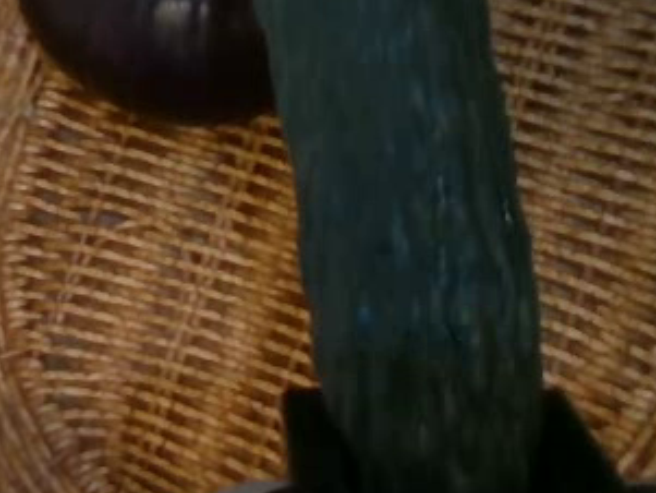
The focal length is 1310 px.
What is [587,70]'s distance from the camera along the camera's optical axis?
1.053 ft

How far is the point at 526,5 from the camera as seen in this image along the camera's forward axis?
1.075 feet

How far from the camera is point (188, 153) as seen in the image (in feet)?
1.104

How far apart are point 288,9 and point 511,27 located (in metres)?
0.175

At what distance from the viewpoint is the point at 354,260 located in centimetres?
15.9

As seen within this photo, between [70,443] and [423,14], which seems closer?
[423,14]

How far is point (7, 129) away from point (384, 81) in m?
0.206

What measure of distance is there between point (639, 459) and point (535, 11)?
4.25 inches

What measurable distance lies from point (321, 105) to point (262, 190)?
0.569 feet

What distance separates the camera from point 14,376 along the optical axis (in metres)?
0.327

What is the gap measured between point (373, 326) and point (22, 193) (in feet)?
0.656

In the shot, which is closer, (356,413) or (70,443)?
(356,413)

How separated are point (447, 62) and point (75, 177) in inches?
7.76

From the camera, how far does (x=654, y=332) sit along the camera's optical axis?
30.6 centimetres

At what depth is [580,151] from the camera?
12.52 inches

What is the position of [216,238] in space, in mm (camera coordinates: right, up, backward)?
(-28, 2, -330)

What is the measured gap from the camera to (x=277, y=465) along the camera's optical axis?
31.6 centimetres

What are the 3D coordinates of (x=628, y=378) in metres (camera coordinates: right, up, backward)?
(0.067, -0.029, -0.305)

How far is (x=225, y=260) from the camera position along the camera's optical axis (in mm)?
329

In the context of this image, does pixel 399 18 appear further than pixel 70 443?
No

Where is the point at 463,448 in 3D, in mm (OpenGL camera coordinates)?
(16, -24, -159)
